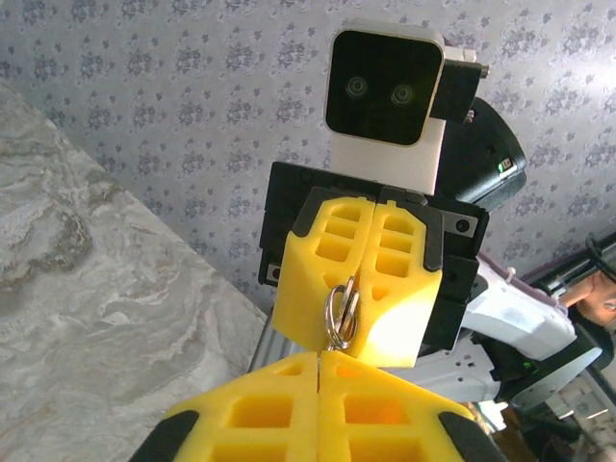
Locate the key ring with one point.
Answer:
[341, 311]

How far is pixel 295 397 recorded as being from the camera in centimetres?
6.9

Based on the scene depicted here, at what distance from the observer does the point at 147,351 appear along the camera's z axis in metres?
0.48

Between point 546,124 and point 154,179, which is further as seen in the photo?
point 154,179

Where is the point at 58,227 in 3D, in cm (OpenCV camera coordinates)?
(-33.0, -0.5, 49.9)

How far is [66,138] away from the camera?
2.022ft

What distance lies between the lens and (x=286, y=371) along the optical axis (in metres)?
0.08

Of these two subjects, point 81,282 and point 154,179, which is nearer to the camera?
point 81,282

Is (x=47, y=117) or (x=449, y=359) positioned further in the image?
(x=47, y=117)

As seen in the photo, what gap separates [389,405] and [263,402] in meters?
0.02

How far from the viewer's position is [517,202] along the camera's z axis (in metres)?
0.65

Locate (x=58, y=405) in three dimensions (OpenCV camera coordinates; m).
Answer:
(-0.244, 0.172, 0.368)

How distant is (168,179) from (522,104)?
1.992ft

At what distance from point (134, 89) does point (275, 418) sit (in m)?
0.69

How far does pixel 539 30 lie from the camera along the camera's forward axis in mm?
552

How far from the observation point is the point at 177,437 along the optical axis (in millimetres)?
57

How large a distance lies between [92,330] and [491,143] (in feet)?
1.51

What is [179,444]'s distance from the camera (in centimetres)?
5.5
